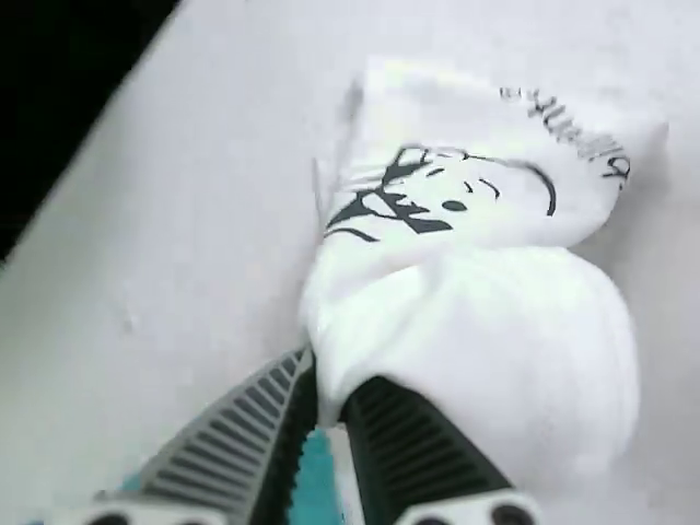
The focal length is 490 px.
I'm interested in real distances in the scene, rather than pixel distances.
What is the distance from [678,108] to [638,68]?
0.03 meters

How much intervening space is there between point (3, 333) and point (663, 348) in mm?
504

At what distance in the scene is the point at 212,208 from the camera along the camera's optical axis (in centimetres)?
37.5

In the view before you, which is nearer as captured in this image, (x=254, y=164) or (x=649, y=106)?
(x=649, y=106)

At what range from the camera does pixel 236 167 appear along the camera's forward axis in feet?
1.22

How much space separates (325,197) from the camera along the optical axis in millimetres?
343

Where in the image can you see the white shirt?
[481,329]

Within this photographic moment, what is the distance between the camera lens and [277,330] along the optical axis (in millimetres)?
342

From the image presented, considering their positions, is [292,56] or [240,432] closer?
[240,432]

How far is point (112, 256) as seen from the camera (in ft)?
1.32

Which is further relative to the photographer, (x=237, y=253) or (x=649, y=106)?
(x=237, y=253)

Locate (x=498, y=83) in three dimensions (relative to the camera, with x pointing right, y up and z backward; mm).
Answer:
(93, 113, -312)

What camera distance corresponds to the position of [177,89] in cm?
40.5

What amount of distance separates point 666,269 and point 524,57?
0.496ft

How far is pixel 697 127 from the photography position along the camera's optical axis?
269 millimetres

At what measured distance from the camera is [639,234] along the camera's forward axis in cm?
27.3

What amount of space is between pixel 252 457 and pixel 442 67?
298 millimetres

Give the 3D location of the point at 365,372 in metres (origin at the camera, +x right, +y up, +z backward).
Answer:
(0.004, -0.026, -0.118)
